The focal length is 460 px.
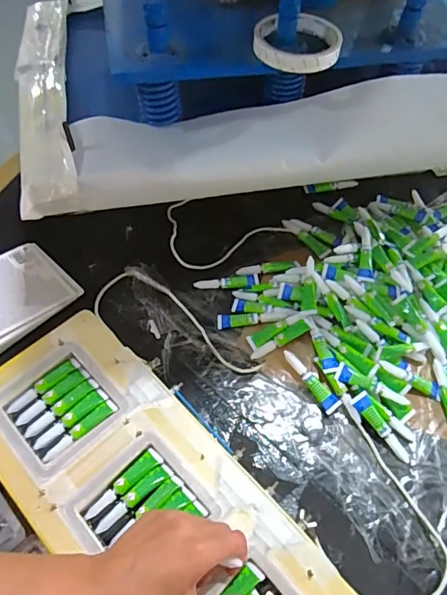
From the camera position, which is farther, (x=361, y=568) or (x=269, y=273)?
(x=269, y=273)

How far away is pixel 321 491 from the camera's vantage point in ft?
1.529

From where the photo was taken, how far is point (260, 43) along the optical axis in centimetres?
46.5

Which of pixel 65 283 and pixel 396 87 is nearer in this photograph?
pixel 396 87

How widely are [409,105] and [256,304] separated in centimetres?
27.6

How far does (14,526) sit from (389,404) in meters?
0.391

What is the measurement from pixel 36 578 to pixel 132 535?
7.1cm

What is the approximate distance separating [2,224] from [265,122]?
1.278 feet

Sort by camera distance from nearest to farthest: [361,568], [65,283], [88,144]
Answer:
1. [361,568]
2. [88,144]
3. [65,283]

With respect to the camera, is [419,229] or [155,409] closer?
[155,409]

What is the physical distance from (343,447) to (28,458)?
31.8 cm

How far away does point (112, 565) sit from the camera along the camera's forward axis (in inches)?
13.29

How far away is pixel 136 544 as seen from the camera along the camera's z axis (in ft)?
1.149

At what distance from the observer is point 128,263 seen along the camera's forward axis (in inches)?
23.26

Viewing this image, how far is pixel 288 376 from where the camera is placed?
52.2cm

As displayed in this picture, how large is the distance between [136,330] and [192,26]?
36.0 cm

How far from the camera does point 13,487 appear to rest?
426 millimetres

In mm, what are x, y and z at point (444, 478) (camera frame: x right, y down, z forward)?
(228, 187, 472)

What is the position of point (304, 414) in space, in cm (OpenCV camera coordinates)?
(8.9, 12.8, 50.3)

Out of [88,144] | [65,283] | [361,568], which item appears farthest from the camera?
[65,283]

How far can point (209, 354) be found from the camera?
1.774ft

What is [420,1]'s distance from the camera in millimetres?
470

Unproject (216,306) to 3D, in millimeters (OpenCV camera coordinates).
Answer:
(-9, 11, 579)
